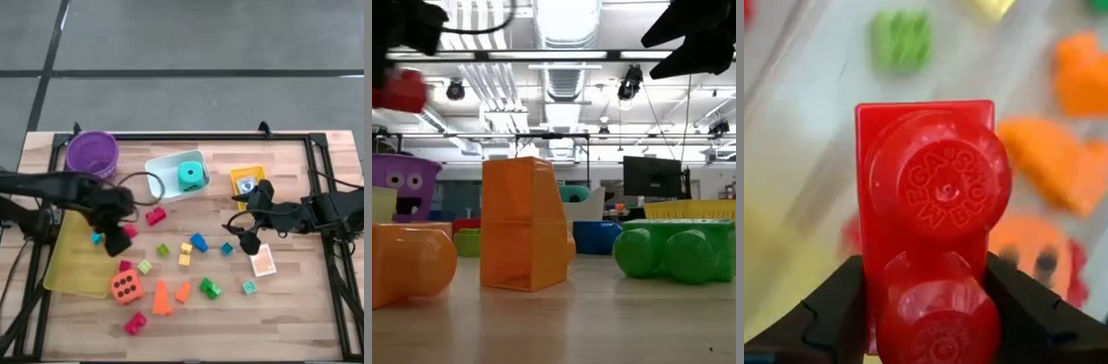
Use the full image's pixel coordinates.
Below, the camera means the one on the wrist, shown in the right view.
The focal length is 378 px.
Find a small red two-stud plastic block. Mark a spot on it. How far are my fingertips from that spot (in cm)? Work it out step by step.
Where the fingertips would meet: at (915, 270), depth ≈ 11.0 cm
Small red two-stud plastic block: at (930, 234), depth ≈ 7.0 cm
Forward = object depth - fingertip depth = 7.0 - 11.0 = -4.0 cm
Right of the fingertips ≈ -0.1 cm
Down from the fingertips ≈ -1.3 cm
Total distance = √(forward² + right² + down²) = √((-4.0)² + (-0.1)² + (-1.3)²) = 4.2 cm
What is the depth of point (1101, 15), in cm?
29.2
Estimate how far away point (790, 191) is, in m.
0.243
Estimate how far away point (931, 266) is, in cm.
7.8
